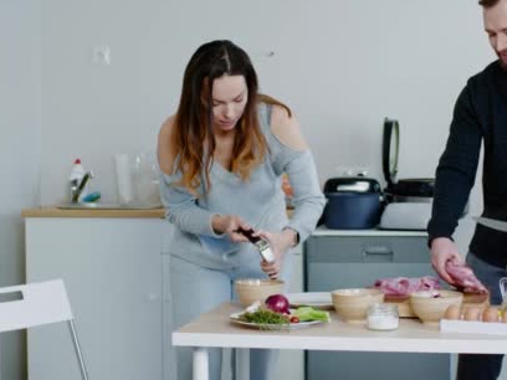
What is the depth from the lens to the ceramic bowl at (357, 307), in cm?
221.3
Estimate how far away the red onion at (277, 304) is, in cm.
223.4
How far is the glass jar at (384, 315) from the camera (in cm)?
212.9
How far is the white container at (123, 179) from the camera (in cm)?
425.0
